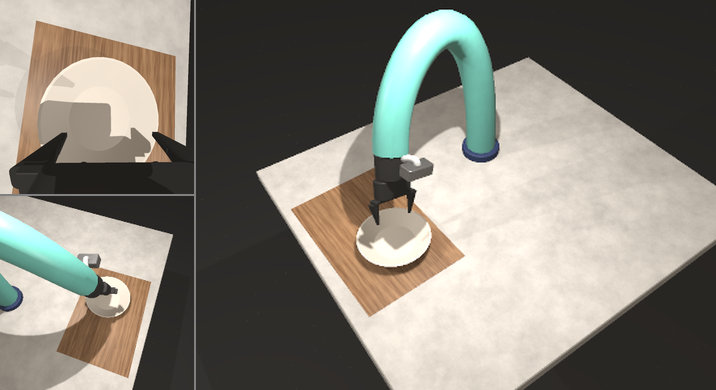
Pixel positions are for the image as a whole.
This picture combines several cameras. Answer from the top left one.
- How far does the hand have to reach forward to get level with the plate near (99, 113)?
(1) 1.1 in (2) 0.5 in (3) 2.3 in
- (3) 2.3 in
